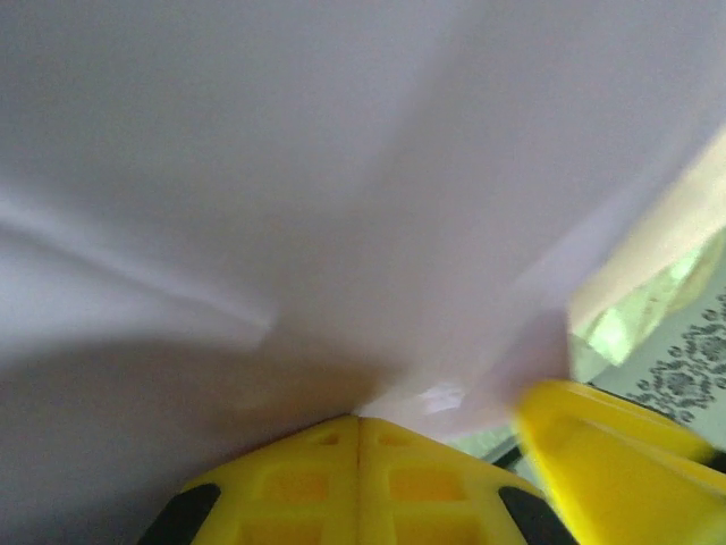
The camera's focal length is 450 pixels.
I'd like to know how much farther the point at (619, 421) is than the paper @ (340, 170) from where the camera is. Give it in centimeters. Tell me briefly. 7.1cm, approximately.
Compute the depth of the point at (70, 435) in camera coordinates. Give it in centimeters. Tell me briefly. The depth is 5.6cm.
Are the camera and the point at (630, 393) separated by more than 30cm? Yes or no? yes
